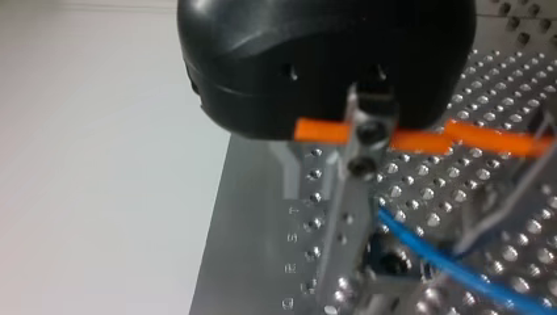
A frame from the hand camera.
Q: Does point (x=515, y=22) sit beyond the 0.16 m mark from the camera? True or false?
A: true
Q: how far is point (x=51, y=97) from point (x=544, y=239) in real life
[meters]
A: 0.373
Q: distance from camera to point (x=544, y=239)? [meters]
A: 0.233
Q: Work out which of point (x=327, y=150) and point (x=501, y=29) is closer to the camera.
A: point (x=327, y=150)
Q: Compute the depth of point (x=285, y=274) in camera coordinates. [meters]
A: 0.217
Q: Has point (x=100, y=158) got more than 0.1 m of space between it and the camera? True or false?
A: true
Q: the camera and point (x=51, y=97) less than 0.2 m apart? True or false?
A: false
